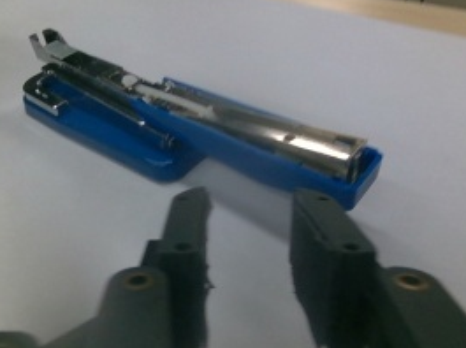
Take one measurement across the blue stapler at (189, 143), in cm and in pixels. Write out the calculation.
Actual size ≈ 4.3 cm
Endpoints: (178, 178), (208, 92)
Apparent size = sqrt((208 - 178)^2 + (178 - 92)^2) = 91 px
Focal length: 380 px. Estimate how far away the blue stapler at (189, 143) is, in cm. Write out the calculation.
Distance = focal length * actual size / apparent size = 380 * 4.3 / 91 = 18.0 cm
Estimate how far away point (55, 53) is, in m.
0.221
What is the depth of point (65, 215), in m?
0.176
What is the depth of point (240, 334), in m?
0.130
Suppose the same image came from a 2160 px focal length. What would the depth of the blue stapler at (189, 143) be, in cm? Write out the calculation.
Distance = focal length * actual size / apparent size = 2160 * 4.3 / 91 = 102.1 cm
